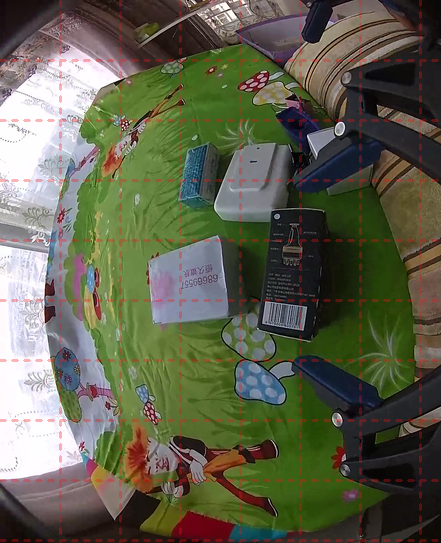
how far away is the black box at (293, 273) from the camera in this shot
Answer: 12.7 cm.
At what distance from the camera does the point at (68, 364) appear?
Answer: 32.3 cm.
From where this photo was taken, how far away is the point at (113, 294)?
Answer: 28.2 cm.
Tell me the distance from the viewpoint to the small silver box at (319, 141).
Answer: 12.5 cm.
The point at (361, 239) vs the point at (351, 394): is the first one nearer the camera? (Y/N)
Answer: N.
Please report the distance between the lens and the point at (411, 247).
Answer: 10.4 cm.
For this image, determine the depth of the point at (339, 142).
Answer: 6.7 cm.
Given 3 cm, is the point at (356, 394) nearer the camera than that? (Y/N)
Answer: N.
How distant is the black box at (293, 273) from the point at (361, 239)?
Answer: 7.2 cm.
